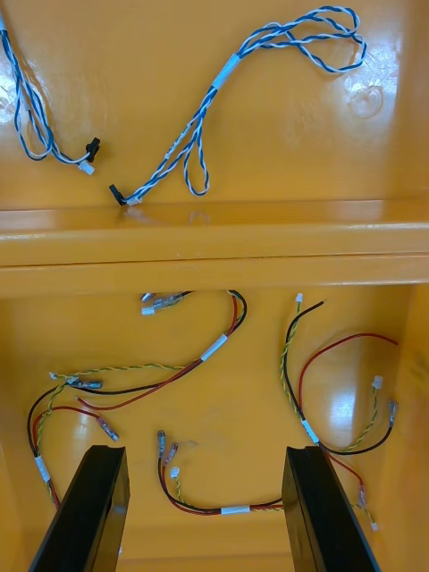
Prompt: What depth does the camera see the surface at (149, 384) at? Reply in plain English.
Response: Looking through the camera, the surface at (149, 384) is about 25.3 centimeters away.

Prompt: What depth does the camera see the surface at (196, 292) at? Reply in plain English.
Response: Looking through the camera, the surface at (196, 292) is about 23.4 centimeters away.

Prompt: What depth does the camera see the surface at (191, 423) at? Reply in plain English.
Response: Looking through the camera, the surface at (191, 423) is about 26.5 centimeters away.

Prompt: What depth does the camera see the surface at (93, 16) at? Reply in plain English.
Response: Looking through the camera, the surface at (93, 16) is about 18.3 centimeters away.

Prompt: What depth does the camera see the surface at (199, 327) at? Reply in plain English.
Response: Looking through the camera, the surface at (199, 327) is about 24.2 centimeters away.

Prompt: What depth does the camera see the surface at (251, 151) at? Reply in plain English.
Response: Looking through the camera, the surface at (251, 151) is about 20.7 centimeters away.

